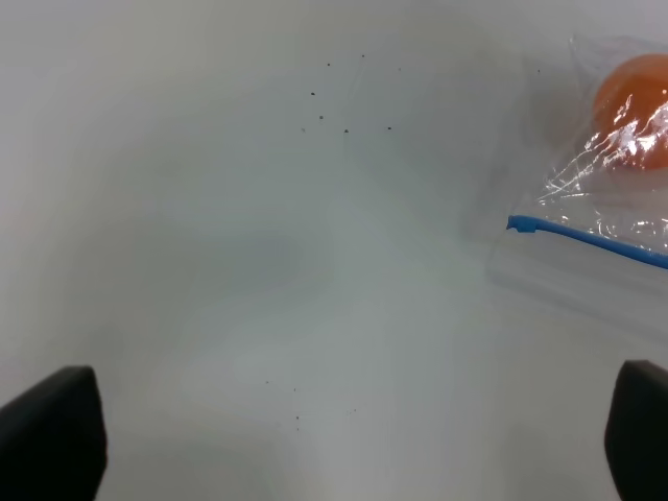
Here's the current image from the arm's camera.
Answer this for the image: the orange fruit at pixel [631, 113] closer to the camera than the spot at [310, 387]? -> No.
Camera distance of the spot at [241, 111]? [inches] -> 18.5 inches.
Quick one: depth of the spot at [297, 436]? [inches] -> 15.1 inches.
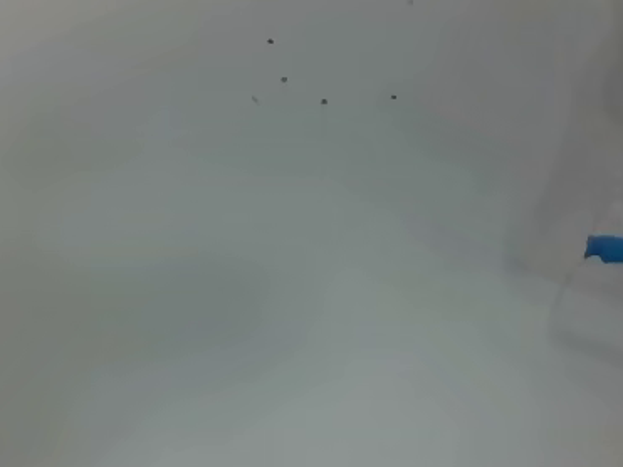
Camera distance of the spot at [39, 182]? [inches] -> 17.6 inches.
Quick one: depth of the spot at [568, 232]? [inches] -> 17.7 inches.
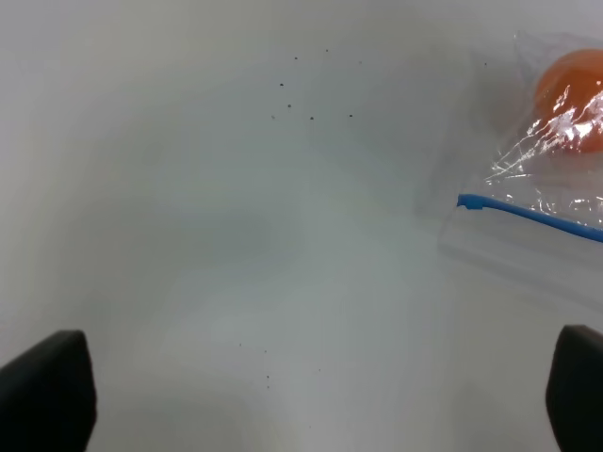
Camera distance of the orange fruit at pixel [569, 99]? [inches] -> 17.9 inches.
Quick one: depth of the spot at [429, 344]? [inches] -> 15.8 inches.
